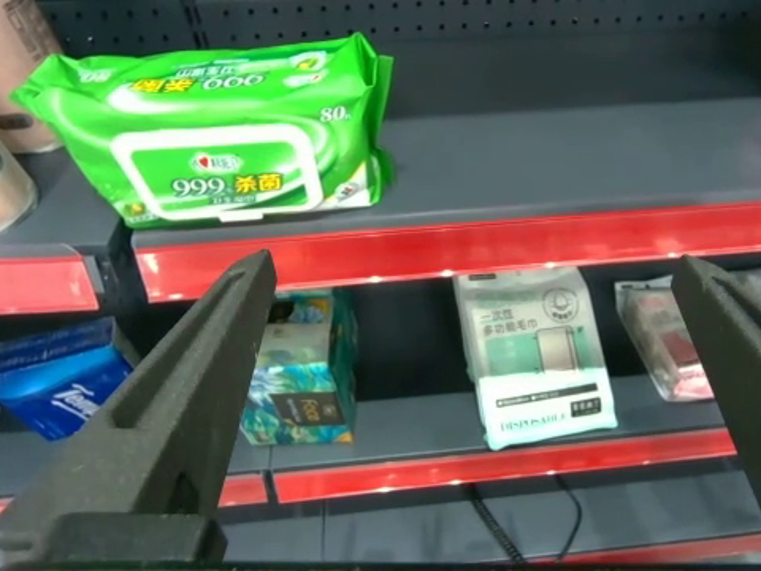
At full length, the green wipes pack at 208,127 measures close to 7 in.
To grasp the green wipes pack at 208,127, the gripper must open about 4 in.
